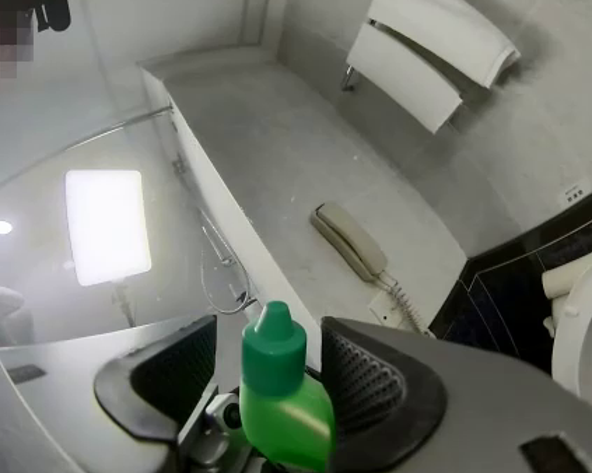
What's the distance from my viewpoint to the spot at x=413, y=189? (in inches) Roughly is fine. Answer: The camera is 28 in from the spot at x=413, y=189.
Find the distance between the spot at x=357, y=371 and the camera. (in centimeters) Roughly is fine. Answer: Roughly 8 cm.
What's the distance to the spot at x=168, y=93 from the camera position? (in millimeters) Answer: The spot at x=168, y=93 sits about 584 mm away.
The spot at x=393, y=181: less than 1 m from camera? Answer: yes
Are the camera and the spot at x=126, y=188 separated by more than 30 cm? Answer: yes
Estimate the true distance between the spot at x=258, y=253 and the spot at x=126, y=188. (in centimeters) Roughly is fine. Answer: Estimated: 57 cm.
